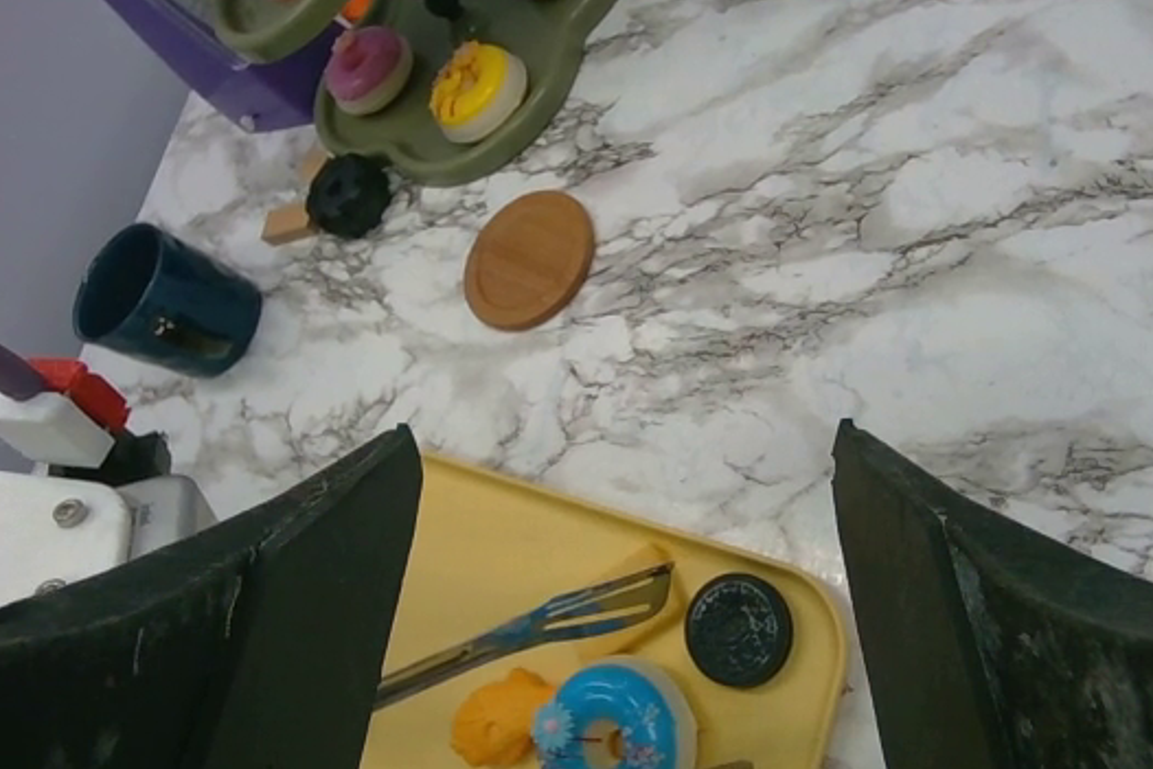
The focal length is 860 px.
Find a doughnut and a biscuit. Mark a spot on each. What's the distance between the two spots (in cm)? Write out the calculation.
Doughnut: at (612, 732), depth ~ 35.0 cm
Biscuit: at (739, 632), depth ~ 35.4 cm
Offset in the image plane ~ 6.6 cm
Depth offset = 35.4 - 35.0 = 0.4 cm
Straight-line distance = sqrt(offset in the image plane**2 + depth offset**2) = sqrt(6.6**2 + 0.4**2) = 6.6 cm
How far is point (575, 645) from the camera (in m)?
0.399
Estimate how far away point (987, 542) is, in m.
0.093
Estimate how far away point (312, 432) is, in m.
0.551
